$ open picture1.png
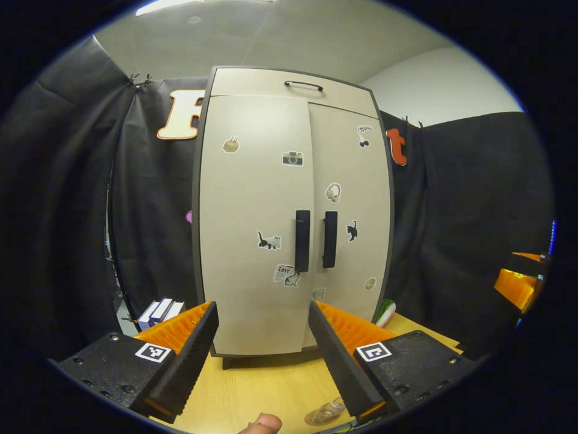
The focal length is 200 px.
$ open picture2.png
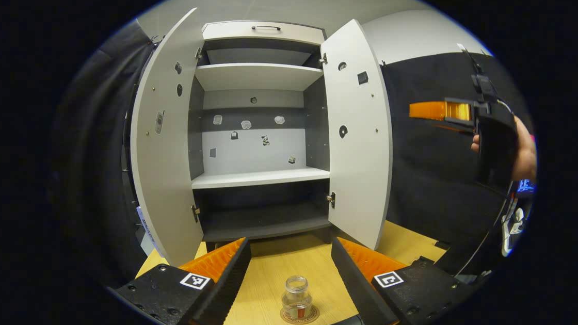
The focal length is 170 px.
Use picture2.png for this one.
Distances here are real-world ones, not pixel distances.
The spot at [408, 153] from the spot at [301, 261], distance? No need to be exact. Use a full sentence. Measured in 3D, the distance from the spot at [408, 153] to the spot at [301, 261] is 106 centimeters.
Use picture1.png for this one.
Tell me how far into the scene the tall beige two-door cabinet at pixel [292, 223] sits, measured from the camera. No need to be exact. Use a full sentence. Seen from the camera, the tall beige two-door cabinet at pixel [292, 223] lies at a depth of 42 centimeters.
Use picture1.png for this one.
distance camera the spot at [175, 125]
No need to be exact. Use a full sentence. From where the picture was taken, the spot at [175, 125] is about 62 centimeters away.
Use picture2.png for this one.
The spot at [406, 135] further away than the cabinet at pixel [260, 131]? Yes.
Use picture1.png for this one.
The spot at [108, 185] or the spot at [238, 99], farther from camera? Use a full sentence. Of the spot at [108, 185] and the spot at [238, 99], the one with the larger depth is the spot at [108, 185].
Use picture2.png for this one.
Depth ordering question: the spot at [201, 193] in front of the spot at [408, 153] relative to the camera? Yes.
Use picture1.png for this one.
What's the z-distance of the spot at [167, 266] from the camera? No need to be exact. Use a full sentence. The spot at [167, 266] has a depth from the camera of 67 centimeters.
